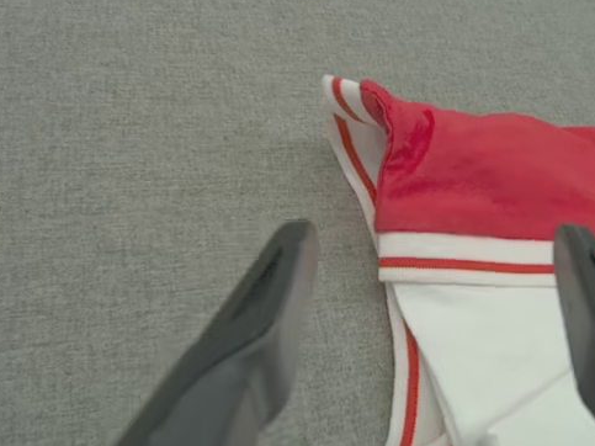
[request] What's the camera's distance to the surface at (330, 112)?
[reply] 0.222 metres
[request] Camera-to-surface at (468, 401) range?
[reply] 0.175 metres
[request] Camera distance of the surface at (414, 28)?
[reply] 0.299 metres
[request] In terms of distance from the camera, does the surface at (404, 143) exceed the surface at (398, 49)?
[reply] No
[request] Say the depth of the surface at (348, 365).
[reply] 0.196 metres
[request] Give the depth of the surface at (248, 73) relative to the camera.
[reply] 0.263 metres
